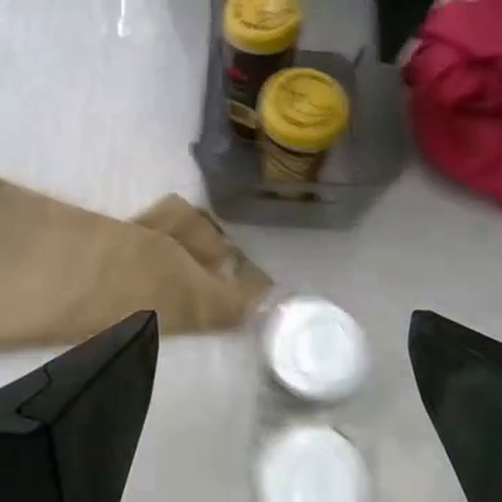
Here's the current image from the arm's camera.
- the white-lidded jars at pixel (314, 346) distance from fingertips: 10.7 centimetres
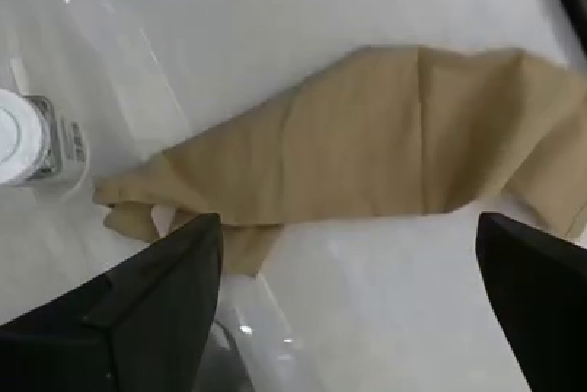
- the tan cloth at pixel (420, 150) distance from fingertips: 25.3 centimetres
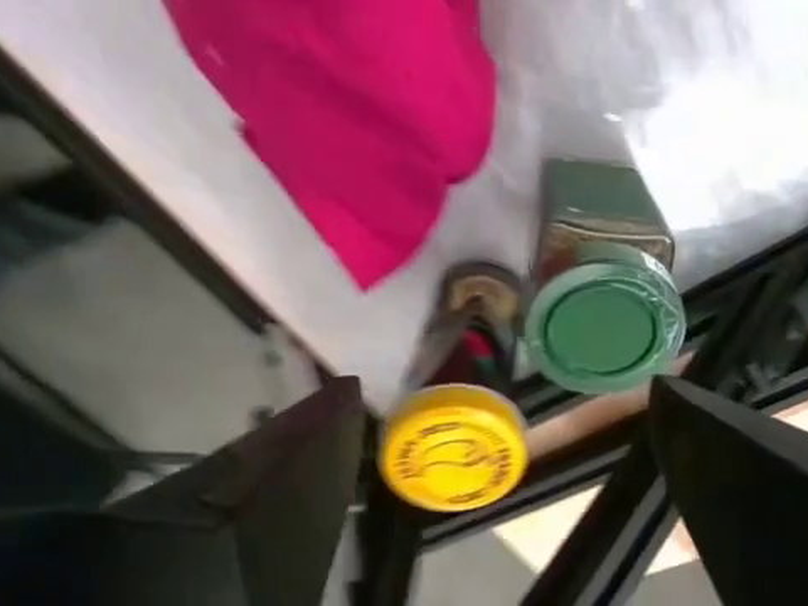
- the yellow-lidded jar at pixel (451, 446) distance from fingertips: 7.9 centimetres
